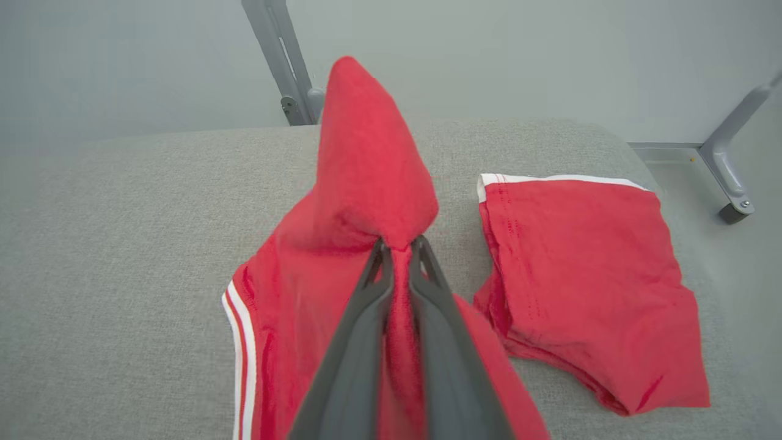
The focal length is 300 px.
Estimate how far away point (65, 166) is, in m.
0.374
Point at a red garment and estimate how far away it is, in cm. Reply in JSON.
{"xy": [584, 301], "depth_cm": 19.3}
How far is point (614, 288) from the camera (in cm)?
20.9
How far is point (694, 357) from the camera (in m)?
0.198
